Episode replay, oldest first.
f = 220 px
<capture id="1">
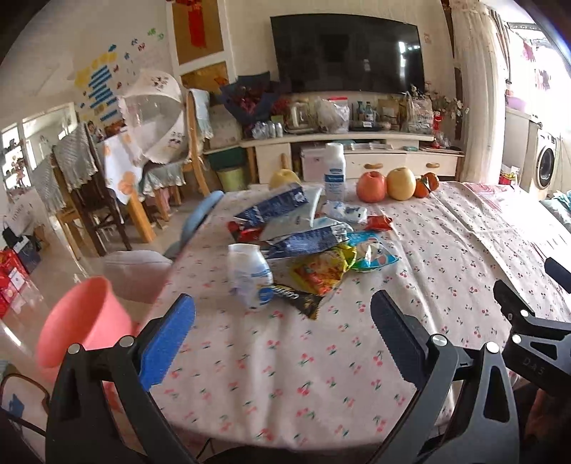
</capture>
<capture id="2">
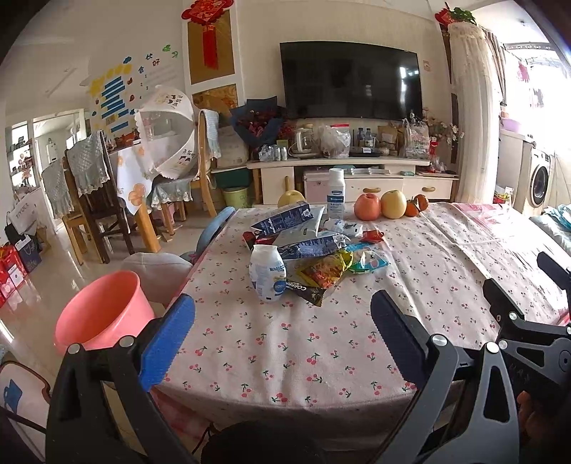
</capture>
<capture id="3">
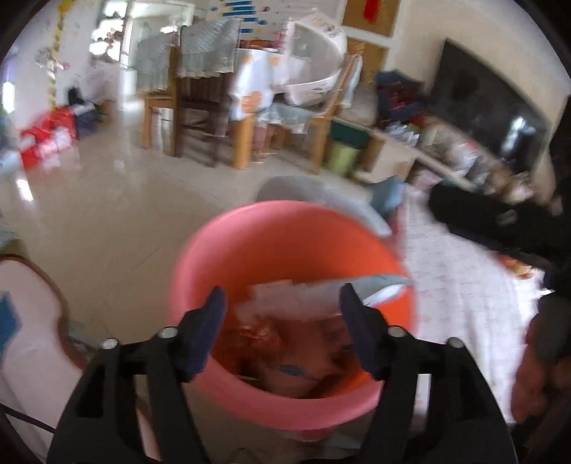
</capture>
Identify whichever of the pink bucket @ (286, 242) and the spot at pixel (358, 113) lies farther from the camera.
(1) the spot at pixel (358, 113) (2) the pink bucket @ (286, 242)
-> (1)
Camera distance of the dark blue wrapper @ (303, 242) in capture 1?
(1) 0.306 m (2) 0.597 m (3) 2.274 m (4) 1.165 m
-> (1)
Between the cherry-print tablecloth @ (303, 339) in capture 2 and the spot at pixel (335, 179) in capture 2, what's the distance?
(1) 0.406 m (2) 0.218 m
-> (1)
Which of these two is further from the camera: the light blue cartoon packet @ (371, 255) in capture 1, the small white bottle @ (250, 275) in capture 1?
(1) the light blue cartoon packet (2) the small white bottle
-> (1)
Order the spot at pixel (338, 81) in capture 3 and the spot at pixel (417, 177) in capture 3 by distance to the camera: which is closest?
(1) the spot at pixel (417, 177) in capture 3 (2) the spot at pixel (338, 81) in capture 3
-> (2)
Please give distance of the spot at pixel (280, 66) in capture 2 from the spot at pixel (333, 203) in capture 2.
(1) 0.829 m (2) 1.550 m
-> (2)
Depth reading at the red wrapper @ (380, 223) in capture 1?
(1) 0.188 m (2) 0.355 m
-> (2)
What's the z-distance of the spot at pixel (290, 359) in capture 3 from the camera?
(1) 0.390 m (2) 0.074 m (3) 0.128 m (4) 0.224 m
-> (4)
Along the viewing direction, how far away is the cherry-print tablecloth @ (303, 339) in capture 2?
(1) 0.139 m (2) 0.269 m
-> (2)
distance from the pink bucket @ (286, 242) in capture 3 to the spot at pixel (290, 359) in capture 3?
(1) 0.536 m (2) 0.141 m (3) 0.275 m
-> (2)
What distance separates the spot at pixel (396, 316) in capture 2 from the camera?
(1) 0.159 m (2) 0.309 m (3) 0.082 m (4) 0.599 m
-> (3)
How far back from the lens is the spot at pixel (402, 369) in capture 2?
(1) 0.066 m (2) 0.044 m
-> (1)
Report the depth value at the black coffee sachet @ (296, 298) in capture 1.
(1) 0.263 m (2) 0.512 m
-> (1)
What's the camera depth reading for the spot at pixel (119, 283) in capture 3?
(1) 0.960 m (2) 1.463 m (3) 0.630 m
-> (3)
